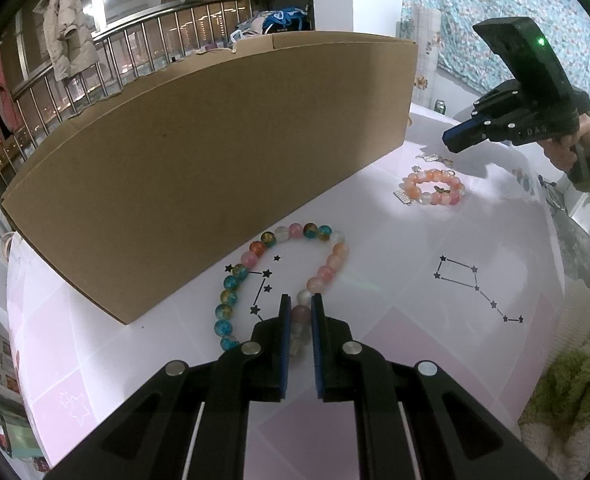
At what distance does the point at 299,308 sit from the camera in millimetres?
129

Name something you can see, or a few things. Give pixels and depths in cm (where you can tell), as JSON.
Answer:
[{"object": "multicolour bracelet", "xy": [283, 267]}, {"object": "table", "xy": [462, 350], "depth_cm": 10.2}, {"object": "box", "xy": [205, 163], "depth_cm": 10.8}]

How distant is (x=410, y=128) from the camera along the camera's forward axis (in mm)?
260

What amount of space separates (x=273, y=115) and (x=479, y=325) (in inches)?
6.56

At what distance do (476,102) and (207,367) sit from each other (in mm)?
323

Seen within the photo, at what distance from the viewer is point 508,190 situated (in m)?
0.18

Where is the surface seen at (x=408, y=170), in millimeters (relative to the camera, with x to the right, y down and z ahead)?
(105, -65, 203)

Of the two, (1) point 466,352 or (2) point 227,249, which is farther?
(2) point 227,249

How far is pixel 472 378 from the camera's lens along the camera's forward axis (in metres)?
0.09

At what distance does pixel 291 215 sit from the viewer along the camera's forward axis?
0.578 ft

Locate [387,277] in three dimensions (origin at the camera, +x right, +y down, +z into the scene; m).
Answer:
(0.055, 0.022, 0.138)

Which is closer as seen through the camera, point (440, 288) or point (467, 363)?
point (467, 363)

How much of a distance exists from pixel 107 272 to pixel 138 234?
0.03m

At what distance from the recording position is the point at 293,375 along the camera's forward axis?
0.11m

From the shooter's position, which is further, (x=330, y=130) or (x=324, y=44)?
(x=330, y=130)

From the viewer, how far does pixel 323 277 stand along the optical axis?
14.0cm

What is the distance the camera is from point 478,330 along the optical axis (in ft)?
0.35

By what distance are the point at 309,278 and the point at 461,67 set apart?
5.651 feet
